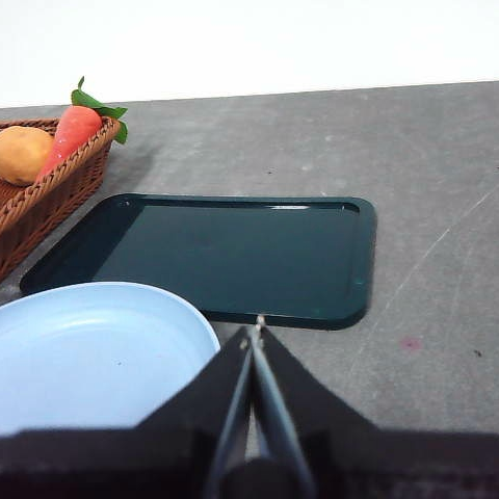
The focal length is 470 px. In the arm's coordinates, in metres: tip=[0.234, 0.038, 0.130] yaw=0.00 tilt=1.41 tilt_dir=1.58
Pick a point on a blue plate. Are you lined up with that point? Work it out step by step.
Blue plate: pixel (58, 364)
Going straight down, the gripper lands: below the image
Error right in the image ≈ -0.132 m
Error up in the image ≈ 0.129 m
Image right, in the arm's axes = (cos(yaw), sin(yaw)) = (cos(0.00), sin(0.00)) = (1.000, 0.000)
Image up, in the arm's axes = (-sin(yaw), cos(yaw)) = (0.000, 1.000)
Move = error right · image right + error up · image up = -0.132 · (1.000, 0.000) + 0.129 · (0.000, 1.000) = (-0.132, 0.129) m
New position = tip + move = (0.234, 0.038) + (-0.132, 0.129) = (0.102, 0.167) m
Length of the move = √((-0.132)² + 0.129²) = 0.185 m
Lined up (within 0.02 m)? 0.185 ≥ 0.02, so no
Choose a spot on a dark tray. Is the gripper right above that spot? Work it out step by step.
Dark tray: pixel (214, 255)
Going straight down, the gripper lands: below the image
Error right in the image ≈ -0.039 m
Error up in the image ≈ 0.235 m
Image right, in the arm's axes = (cos(yaw), sin(yaw)) = (cos(0.00), sin(0.00)) = (1.000, 0.000)
Image up, in the arm's axes = (-sin(yaw), cos(yaw)) = (0.000, 1.000)
Move = error right · image right + error up · image up = -0.039 · (1.000, 0.000) + 0.235 · (0.000, 1.000) = (-0.039, 0.235) m
New position = tip + move = (0.234, 0.038) + (-0.039, 0.235) = (0.195, 0.273) m
Length of the move = √((-0.039)² + 0.235²) = 0.238 m
Lined up (within 0.02 m)? 0.238 ≥ 0.02, so no
